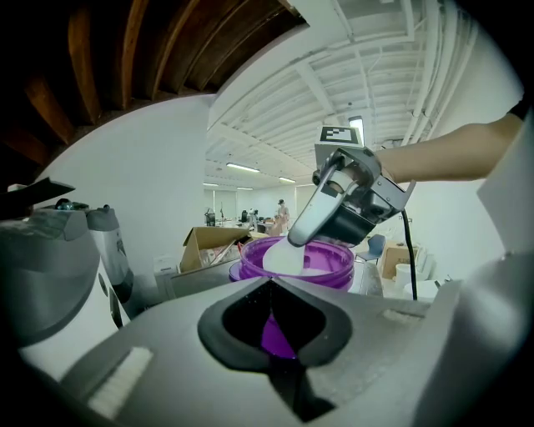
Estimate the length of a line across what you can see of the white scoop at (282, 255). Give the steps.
True size ≈ 4.4 cm
Opposite edges: (265, 254), (303, 257)
Size in pixels = √((303 − 265)² + (257 − 254)²) = 38 px
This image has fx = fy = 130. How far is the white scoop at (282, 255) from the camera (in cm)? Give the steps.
Distance from the camera = focal length × true size ÷ size in pixels = 130 × 4.4 ÷ 38 = 15.1 cm
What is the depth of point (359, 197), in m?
0.147
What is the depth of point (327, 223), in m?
0.159
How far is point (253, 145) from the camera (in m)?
2.506
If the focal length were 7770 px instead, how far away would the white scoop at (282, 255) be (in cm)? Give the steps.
Distance from the camera = focal length × true size ÷ size in pixels = 7770 × 4.4 ÷ 38 = 899.7 cm
